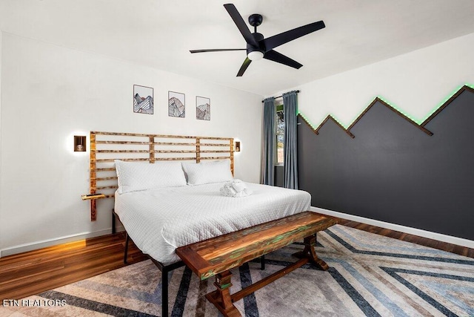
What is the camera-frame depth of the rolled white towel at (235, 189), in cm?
248.2
